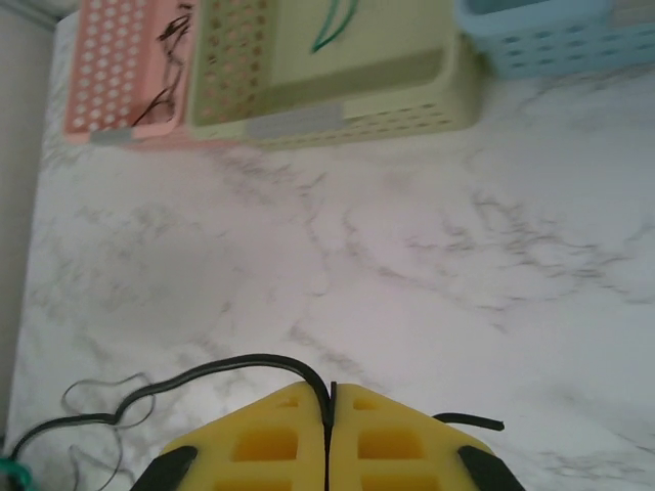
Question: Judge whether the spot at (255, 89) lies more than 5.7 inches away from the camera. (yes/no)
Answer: Yes

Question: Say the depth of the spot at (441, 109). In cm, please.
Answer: 23.9 centimetres

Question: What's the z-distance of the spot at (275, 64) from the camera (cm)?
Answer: 37.7 centimetres

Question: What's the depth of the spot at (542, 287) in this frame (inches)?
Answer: 9.5 inches

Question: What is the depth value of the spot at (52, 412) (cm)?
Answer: 55.3 centimetres

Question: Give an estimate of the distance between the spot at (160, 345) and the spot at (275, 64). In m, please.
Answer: 0.314 metres

